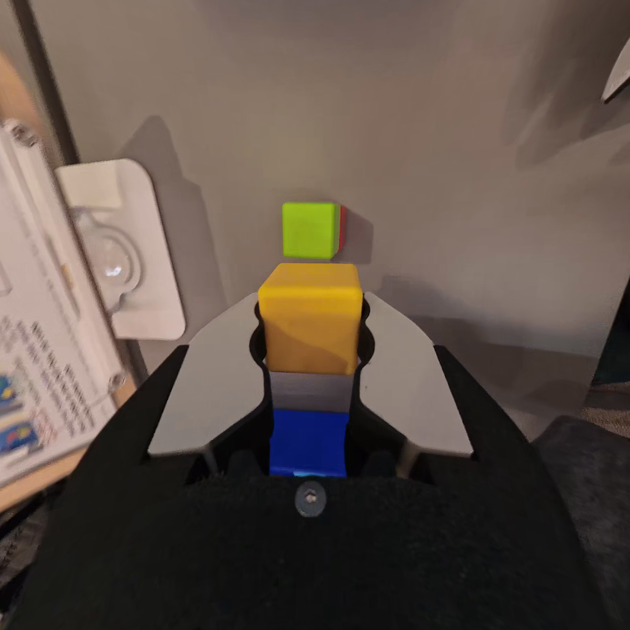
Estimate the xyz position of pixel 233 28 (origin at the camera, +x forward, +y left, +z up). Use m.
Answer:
(0.240, 0.074, 0.260)

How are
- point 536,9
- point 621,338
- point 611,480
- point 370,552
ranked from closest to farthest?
point 370,552 → point 536,9 → point 611,480 → point 621,338

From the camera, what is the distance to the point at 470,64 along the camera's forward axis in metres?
0.21

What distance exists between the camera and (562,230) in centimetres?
24.0

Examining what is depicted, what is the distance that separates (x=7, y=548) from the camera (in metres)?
2.23

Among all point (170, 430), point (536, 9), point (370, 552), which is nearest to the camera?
point (370, 552)

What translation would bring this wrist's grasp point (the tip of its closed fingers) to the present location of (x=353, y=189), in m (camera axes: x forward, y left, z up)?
(0.122, -0.040, 0.116)

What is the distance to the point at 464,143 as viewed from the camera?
0.23m

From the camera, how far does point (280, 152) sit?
26.8 centimetres

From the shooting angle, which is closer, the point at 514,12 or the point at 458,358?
the point at 514,12

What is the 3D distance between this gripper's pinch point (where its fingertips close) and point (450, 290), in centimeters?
19.9

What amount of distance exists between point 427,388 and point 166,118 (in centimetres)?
36.0

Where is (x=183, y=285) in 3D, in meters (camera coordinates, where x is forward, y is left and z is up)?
(0.349, 0.173, 0.039)

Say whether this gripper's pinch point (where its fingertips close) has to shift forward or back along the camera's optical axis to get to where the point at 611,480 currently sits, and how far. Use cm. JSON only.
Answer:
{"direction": "forward", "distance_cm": 9.3}

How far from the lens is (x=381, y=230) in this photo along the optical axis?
0.27 meters

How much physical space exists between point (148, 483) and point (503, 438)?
0.08m

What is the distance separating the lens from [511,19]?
0.20 meters

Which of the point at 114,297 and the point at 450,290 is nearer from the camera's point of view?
the point at 450,290

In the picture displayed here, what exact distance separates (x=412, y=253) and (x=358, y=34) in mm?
191

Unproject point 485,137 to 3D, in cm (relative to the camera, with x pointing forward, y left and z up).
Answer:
(22.9, -14.8, 15.3)

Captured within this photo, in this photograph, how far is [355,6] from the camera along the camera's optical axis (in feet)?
0.71

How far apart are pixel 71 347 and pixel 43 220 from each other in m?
0.10

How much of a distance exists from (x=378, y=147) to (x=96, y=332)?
0.30 meters

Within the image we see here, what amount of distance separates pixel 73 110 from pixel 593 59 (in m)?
0.49

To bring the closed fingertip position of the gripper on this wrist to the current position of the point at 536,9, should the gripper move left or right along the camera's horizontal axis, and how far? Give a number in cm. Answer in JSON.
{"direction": "right", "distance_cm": 16.6}

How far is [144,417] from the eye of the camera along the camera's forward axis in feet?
0.22
